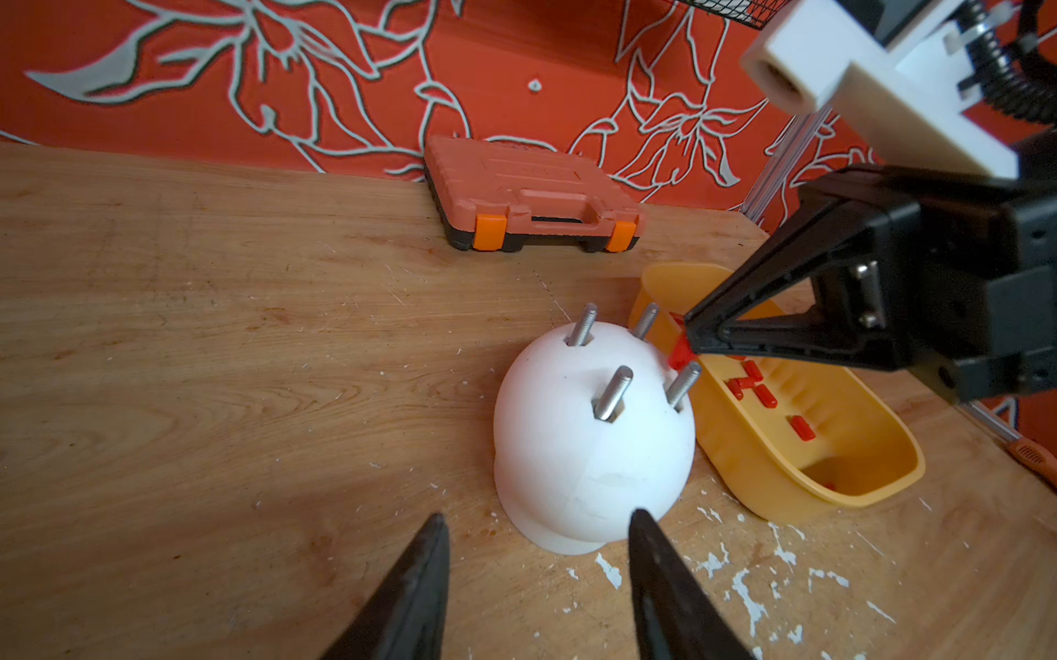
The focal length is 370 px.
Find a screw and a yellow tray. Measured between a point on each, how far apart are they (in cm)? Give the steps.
Screw: at (611, 397), depth ≈ 16.5 cm
Yellow tray: at (864, 459), depth ≈ 31.6 cm
Difference across the image ≈ 26.0 cm
Depth difference = 31.6 - 16.5 = 15.1 cm
Straight-line distance = √(difference across the image² + depth difference²) = √(26.0² + 15.1²) = 30.1 cm
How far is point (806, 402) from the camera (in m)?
0.367
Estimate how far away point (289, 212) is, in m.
0.391
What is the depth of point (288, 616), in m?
0.176
